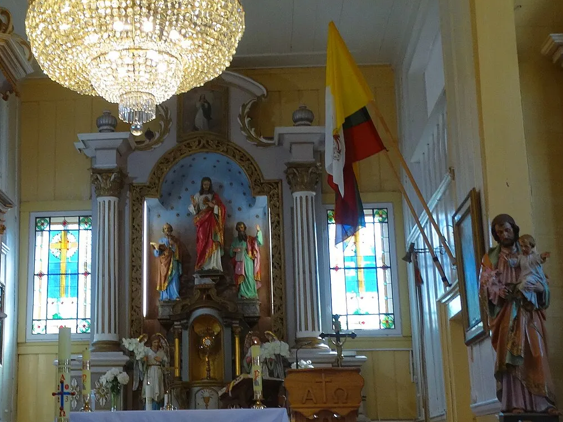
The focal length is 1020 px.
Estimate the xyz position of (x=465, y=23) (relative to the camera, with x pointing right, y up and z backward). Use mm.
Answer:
(1313, 1348, -7464)

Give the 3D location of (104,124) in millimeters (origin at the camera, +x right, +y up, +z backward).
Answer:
(-1939, 950, -11057)

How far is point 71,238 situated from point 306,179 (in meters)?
2.77

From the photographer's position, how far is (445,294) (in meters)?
9.21

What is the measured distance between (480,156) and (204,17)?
227 cm

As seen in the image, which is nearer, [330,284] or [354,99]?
[354,99]

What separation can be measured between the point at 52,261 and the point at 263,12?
3678 millimetres

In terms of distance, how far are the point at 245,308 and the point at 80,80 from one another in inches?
190

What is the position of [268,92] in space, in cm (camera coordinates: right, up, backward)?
(-16, 138, -1192)

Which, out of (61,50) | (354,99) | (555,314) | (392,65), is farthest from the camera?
(392,65)

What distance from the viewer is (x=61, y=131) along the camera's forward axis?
38.4 ft

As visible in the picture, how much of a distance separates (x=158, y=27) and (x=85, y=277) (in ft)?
20.3

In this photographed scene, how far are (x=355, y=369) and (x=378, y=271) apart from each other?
3899 mm

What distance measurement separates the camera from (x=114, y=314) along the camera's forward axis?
10520mm

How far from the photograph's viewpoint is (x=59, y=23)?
18.9 ft

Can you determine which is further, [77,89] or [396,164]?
[396,164]

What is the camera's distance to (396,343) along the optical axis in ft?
36.7

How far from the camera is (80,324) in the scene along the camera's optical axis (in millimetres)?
11235

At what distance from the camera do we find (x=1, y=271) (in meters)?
10.5

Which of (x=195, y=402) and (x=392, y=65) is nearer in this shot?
(x=195, y=402)

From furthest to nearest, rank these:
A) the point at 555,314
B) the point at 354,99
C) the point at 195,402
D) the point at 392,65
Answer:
the point at 392,65 > the point at 195,402 > the point at 354,99 > the point at 555,314

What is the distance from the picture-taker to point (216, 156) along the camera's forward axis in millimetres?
11350

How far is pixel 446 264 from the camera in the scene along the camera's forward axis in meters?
9.49
